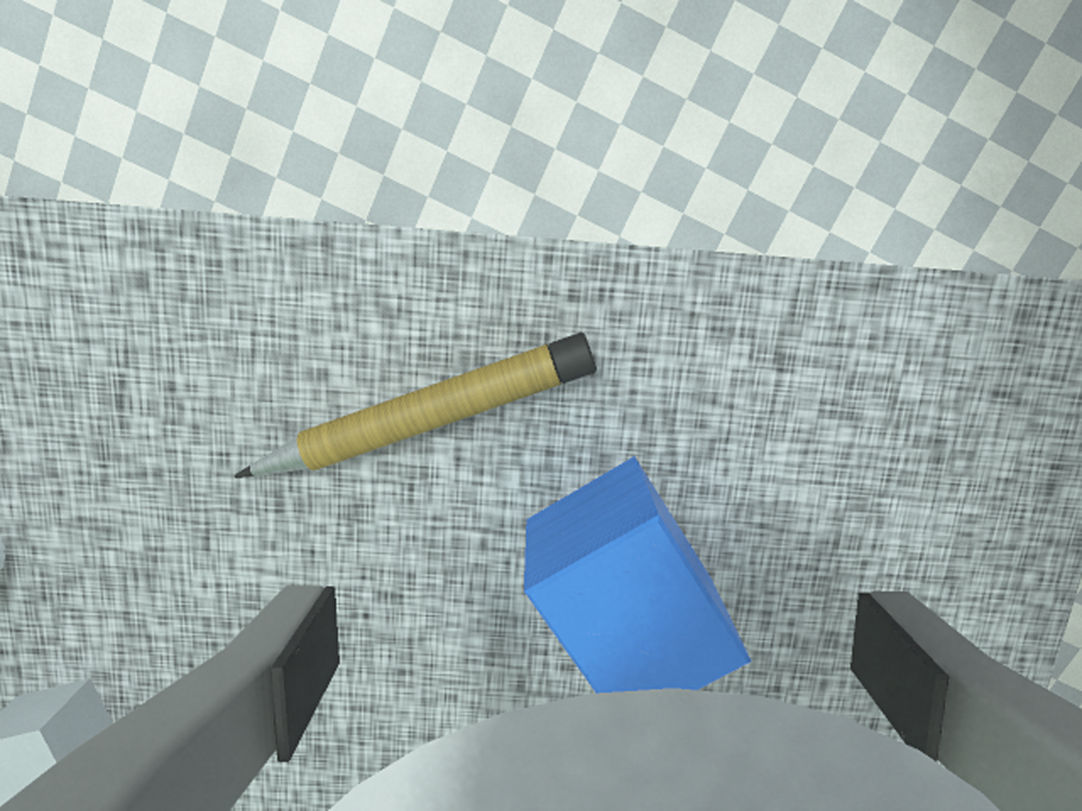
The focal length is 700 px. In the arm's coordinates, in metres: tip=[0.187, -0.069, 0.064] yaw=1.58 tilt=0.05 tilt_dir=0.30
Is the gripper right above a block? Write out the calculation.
Block: pixel (628, 588)
Spot straight below the gripper: (568, 442)
Gap right in the image ≈ 0.016 m
Gap up in the image ≈ -0.028 m
Image right, in the arm's axes = (cos(yaw), sin(yaw)) = (cos(1.58), sin(1.58)) = (-0.009, 1.000)
Image up, in the arm's axes = (-sin(yaw), cos(yaw)) = (-1.000, -0.009)
Move = gap right * image right + gap up * image up = 0.016 * (-0.009, 1.000) + (-0.028) * (-1.000, -0.009) = (0.028, 0.016) m
New position = tip + move = (0.187, -0.069) + (0.028, 0.016) = (0.215, -0.053) m
Length of the move = sqrt(0.028^2 + 0.016^2) = 0.032 m
Lined up (within 0.02 m)? 0.032 >= 0.02, so no
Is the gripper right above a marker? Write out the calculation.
Marker: pixel (431, 408)
Spot straight below the gripper: (568, 442)
Gap right in the image ≈ -0.048 m
Gap up in the image ≈ 0.016 m
Image right, in the arm's axes = (cos(yaw), sin(yaw)) = (cos(1.58), sin(1.58)) = (-0.009, 1.000)
Image up, in the arm's axes = (-sin(yaw), cos(yaw)) = (-1.000, -0.009)
Move = gap right * image right + gap up * image up = -0.048 * (-0.009, 1.000) + 0.016 * (-1.000, -0.009) = (-0.016, -0.048) m
New position = tip + move = (0.187, -0.069) + (-0.016, -0.048) = (0.171, -0.117) m
Length of the move = sqrt((-0.016)^2 + (-0.048)^2) = 0.051 m
Lined up (within 0.02 m)? 0.051 >= 0.02, so no
